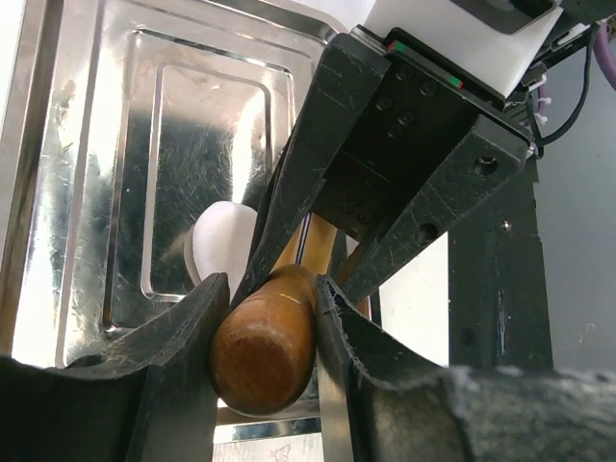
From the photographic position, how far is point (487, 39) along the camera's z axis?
140 mm

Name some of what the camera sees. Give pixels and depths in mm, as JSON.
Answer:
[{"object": "metal tray", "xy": [33, 192], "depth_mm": 240}]

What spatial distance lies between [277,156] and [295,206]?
0.578ft

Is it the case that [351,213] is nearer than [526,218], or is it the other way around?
[351,213]

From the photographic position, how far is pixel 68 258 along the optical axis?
240 mm

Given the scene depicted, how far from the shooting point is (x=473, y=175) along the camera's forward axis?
0.143 m

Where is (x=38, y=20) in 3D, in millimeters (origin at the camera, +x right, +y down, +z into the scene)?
(-181, -141, 268)

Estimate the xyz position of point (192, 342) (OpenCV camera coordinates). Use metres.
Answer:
(-0.024, 0.023, 0.084)

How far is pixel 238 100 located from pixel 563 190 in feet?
1.322

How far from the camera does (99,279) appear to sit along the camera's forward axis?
0.803 feet

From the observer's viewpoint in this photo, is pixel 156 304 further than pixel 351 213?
Yes

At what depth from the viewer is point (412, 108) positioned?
5.95 inches

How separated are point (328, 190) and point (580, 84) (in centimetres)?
57.6

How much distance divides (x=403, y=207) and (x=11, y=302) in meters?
0.216

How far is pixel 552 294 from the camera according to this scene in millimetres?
444

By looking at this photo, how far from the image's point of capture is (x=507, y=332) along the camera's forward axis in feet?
1.299

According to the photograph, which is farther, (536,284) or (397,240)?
(536,284)

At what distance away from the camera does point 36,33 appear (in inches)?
10.43
